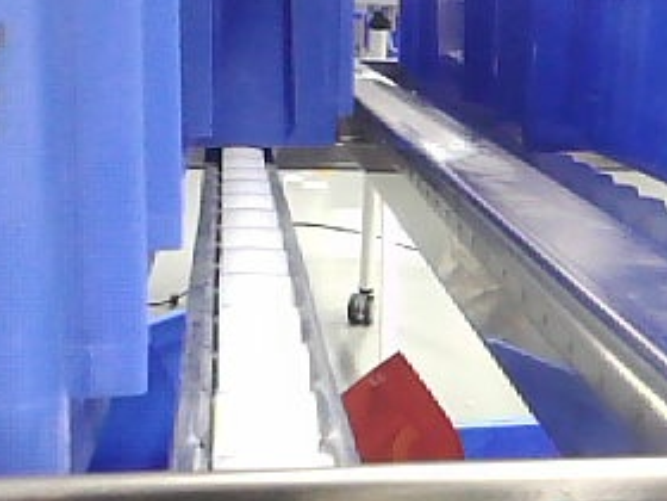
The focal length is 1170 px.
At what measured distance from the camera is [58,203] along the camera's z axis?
210 mm

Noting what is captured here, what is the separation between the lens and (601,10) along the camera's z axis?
23.20 inches

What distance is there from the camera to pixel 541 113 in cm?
63.5

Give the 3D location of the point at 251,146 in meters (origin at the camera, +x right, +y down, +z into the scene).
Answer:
(-0.041, -0.052, 0.600)

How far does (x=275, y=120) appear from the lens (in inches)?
25.47

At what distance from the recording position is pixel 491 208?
0.418 metres

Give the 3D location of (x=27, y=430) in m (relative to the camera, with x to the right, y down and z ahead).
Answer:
(-0.053, 0.031, 0.205)

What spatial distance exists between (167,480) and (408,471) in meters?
0.037

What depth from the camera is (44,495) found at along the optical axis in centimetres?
17.4

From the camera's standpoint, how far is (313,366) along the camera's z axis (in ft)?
0.863

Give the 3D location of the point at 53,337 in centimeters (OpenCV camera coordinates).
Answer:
(-4.9, 1.6, 21.2)

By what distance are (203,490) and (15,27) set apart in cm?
8.0

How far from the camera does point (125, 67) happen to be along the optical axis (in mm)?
231

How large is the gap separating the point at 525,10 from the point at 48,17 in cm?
46.9

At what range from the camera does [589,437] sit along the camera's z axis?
0.303m
